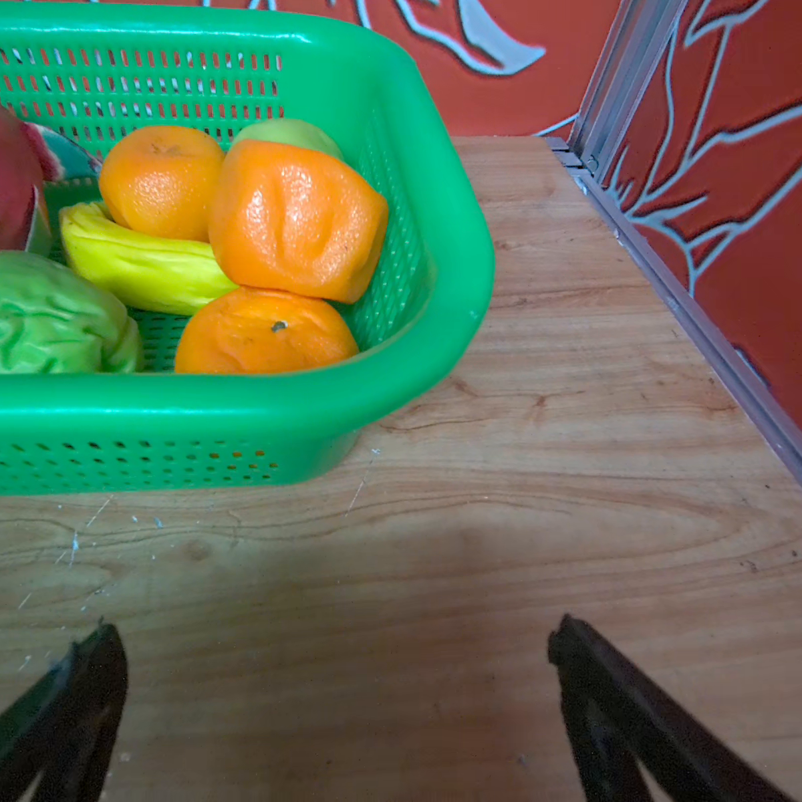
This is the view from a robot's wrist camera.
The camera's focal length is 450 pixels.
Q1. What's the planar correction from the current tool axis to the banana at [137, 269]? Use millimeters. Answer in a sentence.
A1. Shift 104 mm left and 40 mm up.

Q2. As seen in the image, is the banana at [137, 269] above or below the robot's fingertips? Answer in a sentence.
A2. The banana at [137, 269] appears above the robot's fingertips in the image.

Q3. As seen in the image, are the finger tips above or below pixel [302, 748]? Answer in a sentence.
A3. In the image, the finger tips are above pixel [302, 748].

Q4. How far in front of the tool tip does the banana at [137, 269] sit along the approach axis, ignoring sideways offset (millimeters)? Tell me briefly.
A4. 160 mm from the fingertips.

